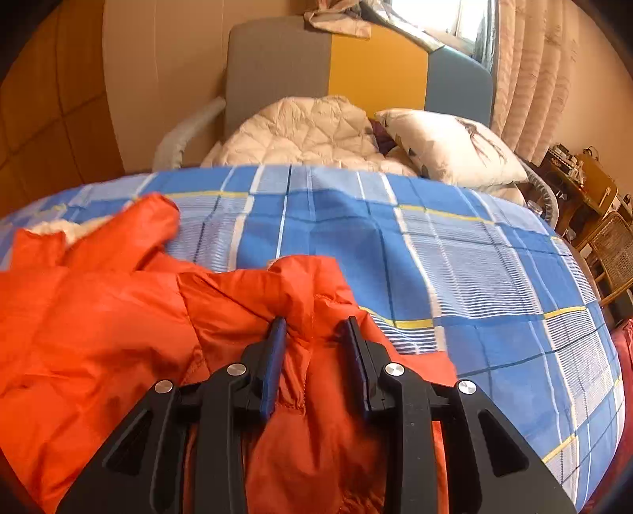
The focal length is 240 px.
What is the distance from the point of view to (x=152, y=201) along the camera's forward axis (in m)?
0.159

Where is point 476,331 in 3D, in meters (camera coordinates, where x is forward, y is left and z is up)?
(0.173, -0.138, -0.057)

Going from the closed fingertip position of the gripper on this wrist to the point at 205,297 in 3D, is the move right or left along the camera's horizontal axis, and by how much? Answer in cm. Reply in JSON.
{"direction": "left", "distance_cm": 6.1}

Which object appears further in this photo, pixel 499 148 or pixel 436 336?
pixel 499 148

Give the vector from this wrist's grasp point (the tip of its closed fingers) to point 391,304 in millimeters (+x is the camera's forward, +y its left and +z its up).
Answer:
(58, -59, 5)

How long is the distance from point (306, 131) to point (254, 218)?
0.499 m

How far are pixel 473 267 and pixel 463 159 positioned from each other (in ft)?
1.416

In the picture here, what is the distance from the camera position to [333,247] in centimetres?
22.3

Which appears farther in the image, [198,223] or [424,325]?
[198,223]

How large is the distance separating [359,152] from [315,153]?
0.443ft

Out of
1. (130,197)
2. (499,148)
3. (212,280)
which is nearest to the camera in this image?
(212,280)

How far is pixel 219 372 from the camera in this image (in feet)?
0.234

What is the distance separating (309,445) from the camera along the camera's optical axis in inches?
3.02

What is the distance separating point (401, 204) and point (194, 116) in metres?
0.639

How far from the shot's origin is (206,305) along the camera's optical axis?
0.118 metres

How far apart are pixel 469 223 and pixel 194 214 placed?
1.099ft

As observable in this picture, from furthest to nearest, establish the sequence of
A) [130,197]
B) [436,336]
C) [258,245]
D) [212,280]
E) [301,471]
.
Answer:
[130,197]
[258,245]
[436,336]
[212,280]
[301,471]

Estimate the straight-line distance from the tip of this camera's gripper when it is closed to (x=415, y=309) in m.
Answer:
0.097

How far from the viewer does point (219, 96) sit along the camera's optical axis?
28.08 inches

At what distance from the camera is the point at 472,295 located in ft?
0.653

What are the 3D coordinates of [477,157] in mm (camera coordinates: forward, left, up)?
(510, -436, 292)

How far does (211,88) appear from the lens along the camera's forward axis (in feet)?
2.911

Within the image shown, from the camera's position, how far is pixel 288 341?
0.110 meters

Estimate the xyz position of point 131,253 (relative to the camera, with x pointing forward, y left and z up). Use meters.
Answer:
(0.136, 0.131, 0.009)

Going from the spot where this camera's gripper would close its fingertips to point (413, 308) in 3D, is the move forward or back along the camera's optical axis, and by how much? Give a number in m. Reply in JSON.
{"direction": "forward", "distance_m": 0.057}

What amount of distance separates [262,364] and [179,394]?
32 millimetres

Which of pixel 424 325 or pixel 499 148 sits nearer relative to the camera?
pixel 424 325
